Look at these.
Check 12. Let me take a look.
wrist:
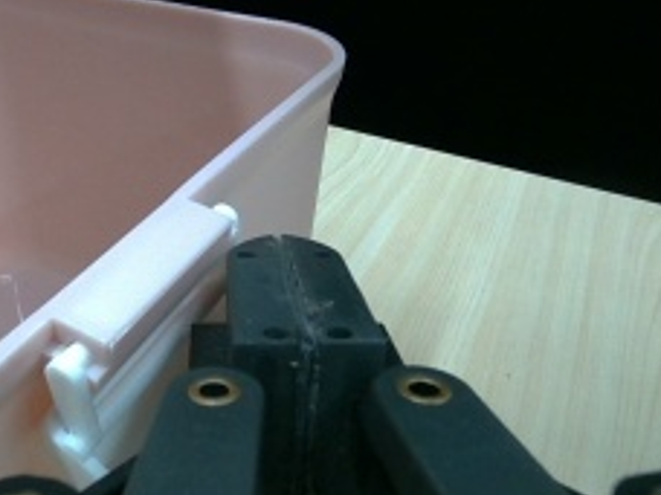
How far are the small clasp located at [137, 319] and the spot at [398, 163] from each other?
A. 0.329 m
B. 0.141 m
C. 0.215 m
A
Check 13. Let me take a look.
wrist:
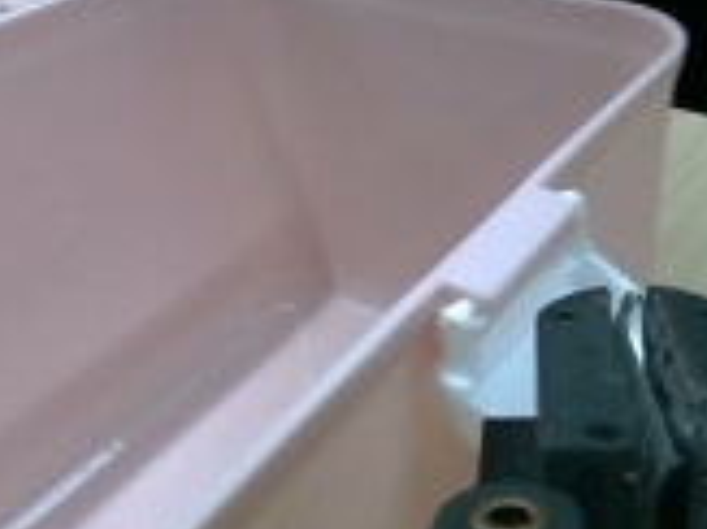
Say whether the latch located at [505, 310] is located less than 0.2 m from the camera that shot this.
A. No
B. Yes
B
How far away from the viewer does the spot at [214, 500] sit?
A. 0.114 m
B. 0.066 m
A
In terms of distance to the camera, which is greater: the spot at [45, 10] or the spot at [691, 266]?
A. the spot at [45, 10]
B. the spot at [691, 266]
B
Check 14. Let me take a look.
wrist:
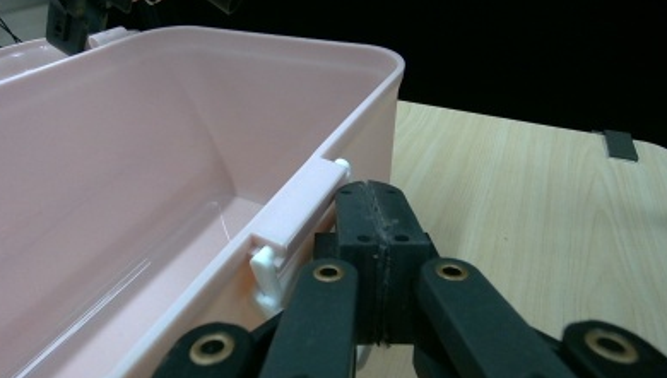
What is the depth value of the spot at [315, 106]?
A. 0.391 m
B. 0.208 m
B
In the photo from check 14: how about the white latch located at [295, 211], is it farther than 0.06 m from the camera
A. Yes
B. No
A
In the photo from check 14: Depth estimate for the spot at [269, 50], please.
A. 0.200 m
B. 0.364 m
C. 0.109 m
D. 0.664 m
A
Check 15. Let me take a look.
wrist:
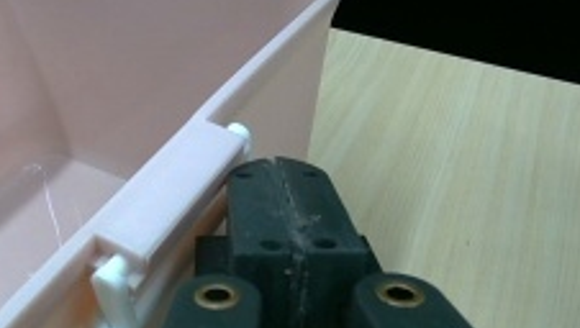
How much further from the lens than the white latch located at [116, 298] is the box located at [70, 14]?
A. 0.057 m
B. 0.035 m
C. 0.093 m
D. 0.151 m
D
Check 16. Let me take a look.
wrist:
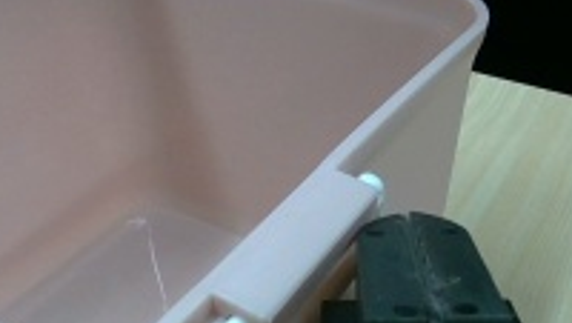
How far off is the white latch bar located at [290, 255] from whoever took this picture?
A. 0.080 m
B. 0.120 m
A
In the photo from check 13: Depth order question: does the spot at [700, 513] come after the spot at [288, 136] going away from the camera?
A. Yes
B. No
B
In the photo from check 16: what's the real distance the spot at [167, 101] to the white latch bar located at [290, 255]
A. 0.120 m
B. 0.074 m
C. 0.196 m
C
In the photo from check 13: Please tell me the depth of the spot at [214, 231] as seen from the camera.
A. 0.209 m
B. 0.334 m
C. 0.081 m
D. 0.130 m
B
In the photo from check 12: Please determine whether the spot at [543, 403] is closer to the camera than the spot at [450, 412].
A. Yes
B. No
B
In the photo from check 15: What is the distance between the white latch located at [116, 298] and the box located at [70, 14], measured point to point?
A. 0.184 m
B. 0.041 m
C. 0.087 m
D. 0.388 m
A
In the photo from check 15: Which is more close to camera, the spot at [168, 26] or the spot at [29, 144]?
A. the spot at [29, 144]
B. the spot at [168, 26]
B
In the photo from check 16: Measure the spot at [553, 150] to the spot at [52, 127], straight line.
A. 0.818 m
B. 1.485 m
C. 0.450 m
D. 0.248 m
D
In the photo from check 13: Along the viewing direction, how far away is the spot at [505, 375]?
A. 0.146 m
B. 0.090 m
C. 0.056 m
A
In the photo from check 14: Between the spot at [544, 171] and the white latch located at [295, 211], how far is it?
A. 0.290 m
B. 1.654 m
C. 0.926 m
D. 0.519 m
A
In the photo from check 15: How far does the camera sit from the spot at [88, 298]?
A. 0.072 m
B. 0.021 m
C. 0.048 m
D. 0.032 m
A
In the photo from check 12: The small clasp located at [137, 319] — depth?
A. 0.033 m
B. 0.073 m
B
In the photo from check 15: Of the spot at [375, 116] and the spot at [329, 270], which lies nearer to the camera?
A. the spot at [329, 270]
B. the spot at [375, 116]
A
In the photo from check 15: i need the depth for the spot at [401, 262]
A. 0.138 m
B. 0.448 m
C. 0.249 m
C
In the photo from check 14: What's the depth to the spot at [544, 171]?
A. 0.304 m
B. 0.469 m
A
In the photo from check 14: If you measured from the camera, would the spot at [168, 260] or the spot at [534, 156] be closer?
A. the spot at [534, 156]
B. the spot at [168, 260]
B
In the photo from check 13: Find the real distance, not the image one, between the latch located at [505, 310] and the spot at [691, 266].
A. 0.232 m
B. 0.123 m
A
